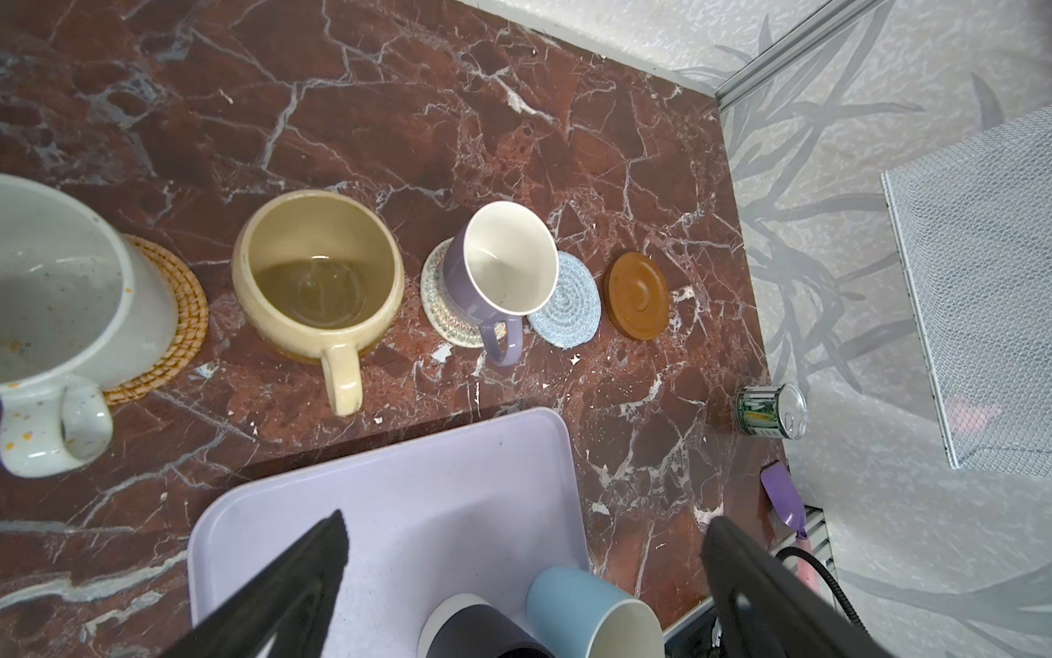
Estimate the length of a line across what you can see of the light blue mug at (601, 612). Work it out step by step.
Actual size: about 11.2 cm
Edge pixels: (526, 612), (653, 612)
Size in pixels = 653 - 526 = 127 px
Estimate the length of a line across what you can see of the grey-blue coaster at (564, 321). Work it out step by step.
Actual size: about 10.0 cm
Edge pixels: (552, 343), (588, 269)
Size in pixels = sqrt((588 - 552)^2 + (343 - 269)^2) = 82 px
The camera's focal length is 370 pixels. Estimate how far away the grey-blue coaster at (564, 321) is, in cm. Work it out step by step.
Distance from the camera = focal length * actual size / size in pixels = 370 * 10.0 / 82 = 45.1 cm
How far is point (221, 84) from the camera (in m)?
0.293
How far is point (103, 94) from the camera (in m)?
0.257
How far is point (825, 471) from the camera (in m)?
0.635
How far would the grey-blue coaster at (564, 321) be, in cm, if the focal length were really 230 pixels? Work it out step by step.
Distance from the camera = focal length * actual size / size in pixels = 230 * 10.0 / 82 = 28.0 cm
